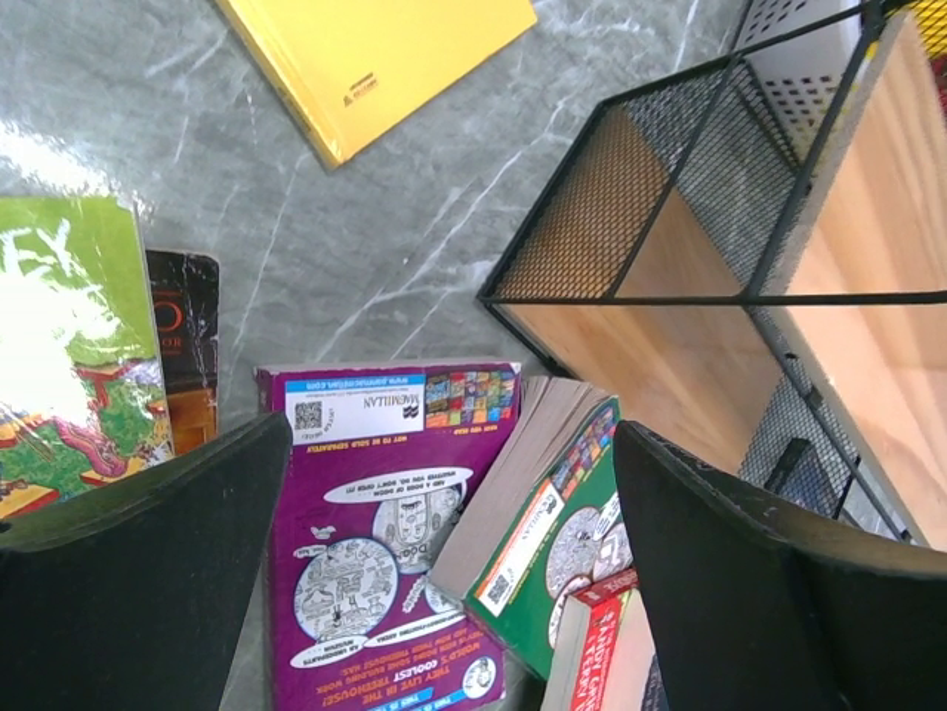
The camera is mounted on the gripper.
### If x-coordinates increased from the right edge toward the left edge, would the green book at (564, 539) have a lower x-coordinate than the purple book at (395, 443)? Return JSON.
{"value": "yes"}

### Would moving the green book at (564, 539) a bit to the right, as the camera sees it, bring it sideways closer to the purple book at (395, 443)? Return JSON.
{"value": "no"}

